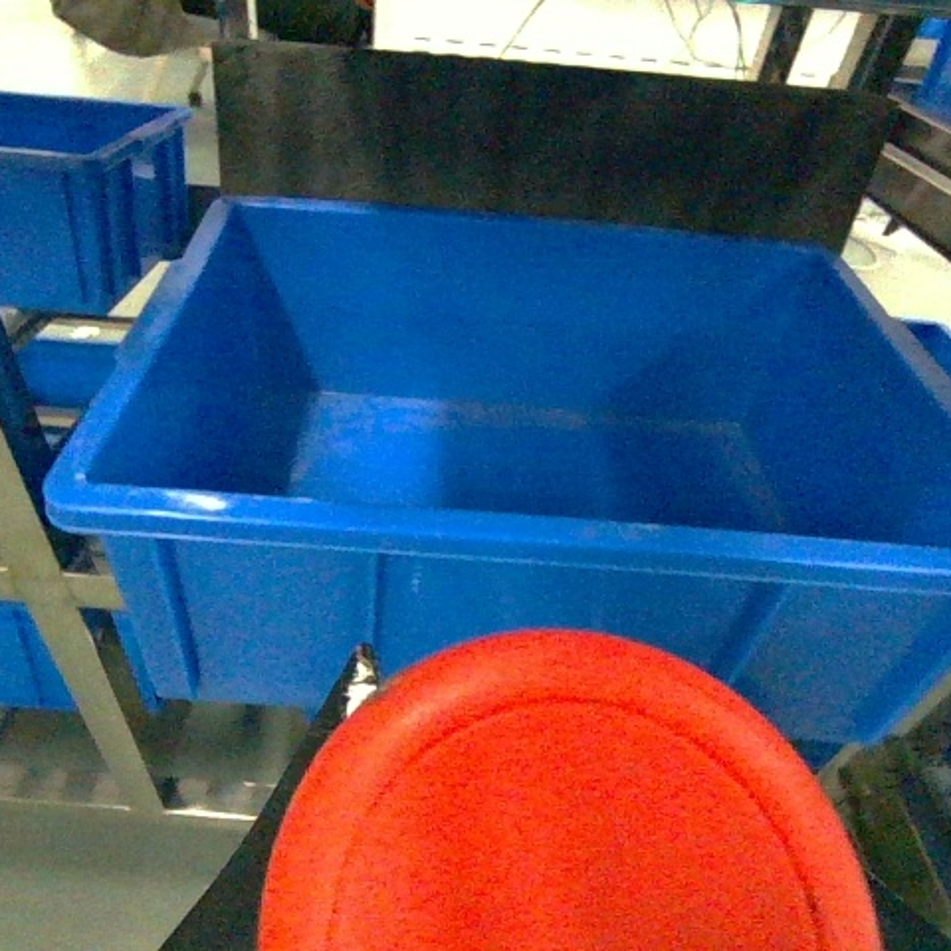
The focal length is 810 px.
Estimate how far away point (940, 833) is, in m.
0.795
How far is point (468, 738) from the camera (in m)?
0.072
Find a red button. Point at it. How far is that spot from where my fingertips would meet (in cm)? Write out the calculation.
Where the fingertips would meet: at (503, 668), depth ≈ 10.0 cm
Red button: at (567, 823), depth ≈ 7.0 cm
Ahead = object depth − fingertip depth = 7.0 − 10.0 = -3.0 cm
Right of the fingertips ≈ 0.3 cm
Down from the fingertips ≈ 0.7 cm
Straight-line distance = √(ahead² + right² + down²) = √((-3.0)² + 0.3² + 0.7²) = 3.1 cm
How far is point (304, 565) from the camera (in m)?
0.350
